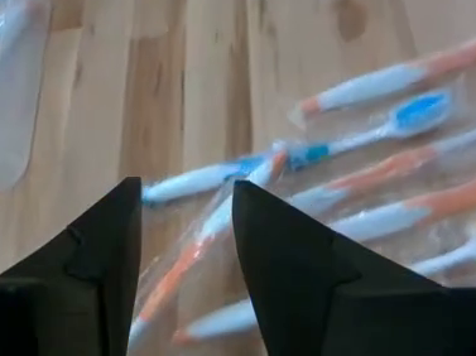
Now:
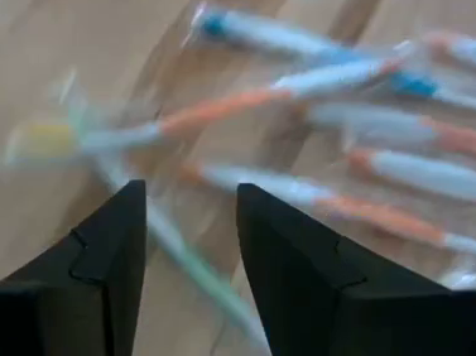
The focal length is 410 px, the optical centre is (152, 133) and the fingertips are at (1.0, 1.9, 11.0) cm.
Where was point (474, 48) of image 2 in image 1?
[341, 92]
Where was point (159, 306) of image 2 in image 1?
out of view
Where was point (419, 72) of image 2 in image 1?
[304, 146]
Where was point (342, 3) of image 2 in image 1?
[225, 120]
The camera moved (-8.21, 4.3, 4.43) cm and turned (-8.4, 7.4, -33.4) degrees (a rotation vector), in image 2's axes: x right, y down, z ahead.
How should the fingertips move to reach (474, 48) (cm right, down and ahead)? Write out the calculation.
Match in image 1: (341, 92)
Lens distortion: small
Corrected for the turn = (341, 92) rotated by (8.4, -7.4, 33.4) degrees = (292, 130)
Disparity in x = 292 - 474 = -182 px
Pixels from centre = 292 - 152 = 140 px
Depth = (focal length × move right - pixels from centre × move ahead) / disparity = (410 × (-8.21) - 140 × 4.43) / (-182) = (-3366.1 - 620.2) / (-182) = -3986.3 / (-182) = 21.9 cm
Right of the camera ≈ 17.4 cm
Down from the camera ≈ -4.6 cm
From the fingertips = (right, down, depth) - fingertips = (17.4, -4.6, 21.9) - (1.0, 1.9, 11.0) = (16.4, -6.5, 10.9) cm
Is that point where the fingertips would close? no
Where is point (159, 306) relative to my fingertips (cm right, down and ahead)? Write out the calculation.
Match in image 1: out of view, so can't triangulate
Depth by eye ≈ 17.0 cm
Right of the camera = (x - centre x) × depth / focal length = (159 - 152) × 17.0 / 410 = 0.3 cm
Down from the camera = (y - centre y) × depth / focal length = (306 - 133) × 17.0 / 410 = 7.2 cm
From the fingertips = (right, down, depth) - fingertips = (0.3, 7.2, 17.0) - (1.0, 1.9, 11.0) = (-0.7, 5.3, 6.0) cm
Is that point where the fingertips would close? no
